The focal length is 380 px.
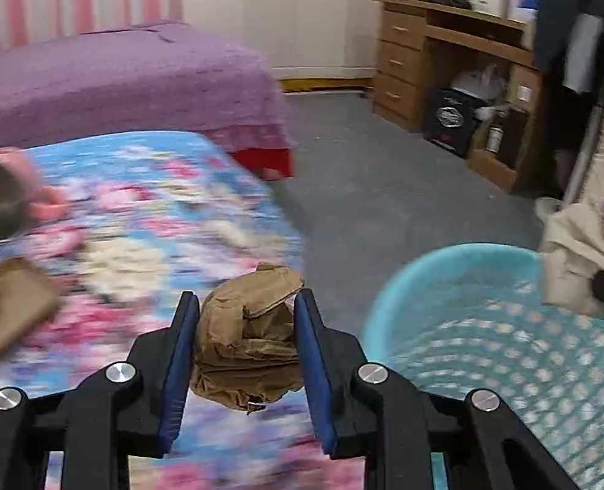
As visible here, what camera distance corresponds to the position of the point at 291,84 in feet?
8.14

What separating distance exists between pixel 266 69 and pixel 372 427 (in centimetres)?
106.9

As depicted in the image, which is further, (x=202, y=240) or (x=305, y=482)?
(x=202, y=240)

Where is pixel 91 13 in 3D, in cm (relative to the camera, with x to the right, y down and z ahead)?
(-146.1, -165.5, 204.0)

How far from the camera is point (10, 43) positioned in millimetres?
1843

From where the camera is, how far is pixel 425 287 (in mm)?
283

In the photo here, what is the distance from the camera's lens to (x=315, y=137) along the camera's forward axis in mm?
1833

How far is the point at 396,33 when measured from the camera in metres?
1.87

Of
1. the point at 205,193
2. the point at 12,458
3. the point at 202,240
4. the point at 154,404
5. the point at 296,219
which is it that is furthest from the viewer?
the point at 296,219

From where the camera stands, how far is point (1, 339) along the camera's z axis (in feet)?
0.57

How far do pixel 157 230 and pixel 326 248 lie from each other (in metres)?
0.87

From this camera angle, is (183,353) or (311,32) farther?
(311,32)

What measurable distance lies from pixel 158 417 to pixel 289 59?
2.64m

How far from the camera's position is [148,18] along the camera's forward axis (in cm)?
227.2

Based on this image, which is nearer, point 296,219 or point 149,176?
point 149,176

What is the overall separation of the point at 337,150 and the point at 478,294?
148.8 centimetres

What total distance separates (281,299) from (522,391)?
1.136ft

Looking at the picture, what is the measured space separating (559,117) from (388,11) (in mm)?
1140

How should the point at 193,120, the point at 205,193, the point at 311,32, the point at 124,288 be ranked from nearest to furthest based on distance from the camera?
the point at 124,288 → the point at 205,193 → the point at 193,120 → the point at 311,32

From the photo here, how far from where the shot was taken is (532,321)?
0.31 m

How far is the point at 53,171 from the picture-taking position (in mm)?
333

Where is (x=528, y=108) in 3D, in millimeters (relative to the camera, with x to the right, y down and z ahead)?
(974, -532, 1318)

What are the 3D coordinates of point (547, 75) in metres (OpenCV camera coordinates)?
(1.001, -0.619, 1.162)
